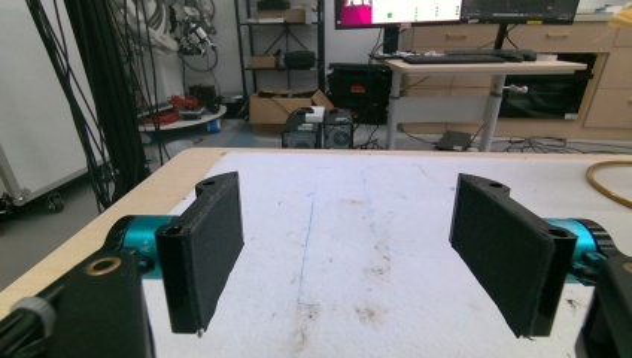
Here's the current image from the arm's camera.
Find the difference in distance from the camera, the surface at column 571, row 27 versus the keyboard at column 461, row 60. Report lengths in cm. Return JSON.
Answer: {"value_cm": 75}
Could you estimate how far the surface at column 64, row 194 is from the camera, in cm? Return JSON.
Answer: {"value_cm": 183}
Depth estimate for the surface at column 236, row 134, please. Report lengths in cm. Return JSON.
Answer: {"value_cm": 259}
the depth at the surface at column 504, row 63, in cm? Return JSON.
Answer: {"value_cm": 141}
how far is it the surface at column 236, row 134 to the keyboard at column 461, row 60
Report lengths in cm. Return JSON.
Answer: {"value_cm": 174}
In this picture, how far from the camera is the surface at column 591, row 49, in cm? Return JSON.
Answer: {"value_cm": 220}
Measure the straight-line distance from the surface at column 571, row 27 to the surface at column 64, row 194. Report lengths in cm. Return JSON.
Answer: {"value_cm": 336}
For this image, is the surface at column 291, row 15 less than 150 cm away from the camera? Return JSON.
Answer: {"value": false}
